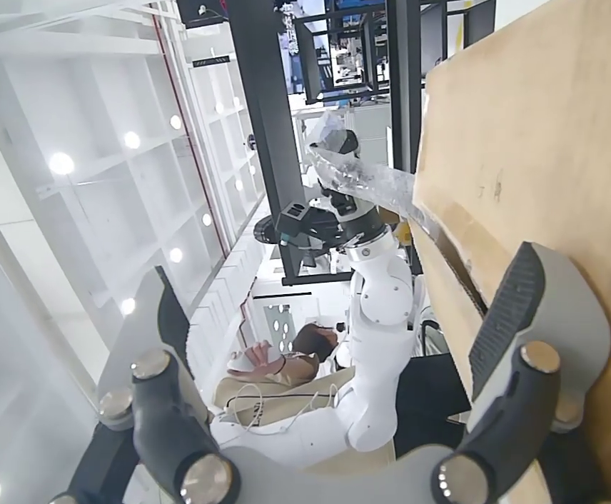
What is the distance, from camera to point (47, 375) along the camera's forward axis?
369.9 cm

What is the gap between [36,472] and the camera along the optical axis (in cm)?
349.7

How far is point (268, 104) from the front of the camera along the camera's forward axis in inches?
29.89

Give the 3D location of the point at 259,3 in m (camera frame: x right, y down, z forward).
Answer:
(-0.107, -0.548, 0.734)

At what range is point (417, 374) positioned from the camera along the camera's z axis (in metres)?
0.820

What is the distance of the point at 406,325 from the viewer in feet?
1.657

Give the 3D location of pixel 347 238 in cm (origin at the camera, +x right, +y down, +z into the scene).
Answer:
(5.8, -1.7, 47.5)

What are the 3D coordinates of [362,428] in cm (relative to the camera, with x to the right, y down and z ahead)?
(9.9, 31.0, 61.7)

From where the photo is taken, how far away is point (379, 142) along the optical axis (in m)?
3.486

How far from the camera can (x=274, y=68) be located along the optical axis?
2.715 ft

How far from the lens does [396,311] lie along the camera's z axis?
482 mm

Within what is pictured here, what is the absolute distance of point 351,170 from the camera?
415 mm
